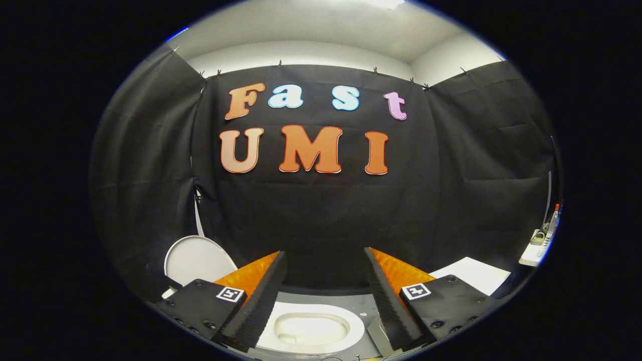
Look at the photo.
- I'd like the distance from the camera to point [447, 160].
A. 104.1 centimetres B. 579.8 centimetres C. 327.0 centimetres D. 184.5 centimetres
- A. 104.1 centimetres
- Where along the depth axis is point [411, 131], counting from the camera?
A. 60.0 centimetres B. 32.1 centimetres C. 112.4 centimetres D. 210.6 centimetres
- C. 112.4 centimetres
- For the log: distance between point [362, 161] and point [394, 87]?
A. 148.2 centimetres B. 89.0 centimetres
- B. 89.0 centimetres
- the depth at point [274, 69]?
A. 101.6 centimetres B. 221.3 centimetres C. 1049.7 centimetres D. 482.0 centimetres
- A. 101.6 centimetres
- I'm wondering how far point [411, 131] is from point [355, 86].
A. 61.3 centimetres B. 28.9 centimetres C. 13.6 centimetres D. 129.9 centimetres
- A. 61.3 centimetres
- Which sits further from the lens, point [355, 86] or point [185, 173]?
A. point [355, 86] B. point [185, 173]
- A. point [355, 86]
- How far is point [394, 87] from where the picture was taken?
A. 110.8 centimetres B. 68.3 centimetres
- A. 110.8 centimetres
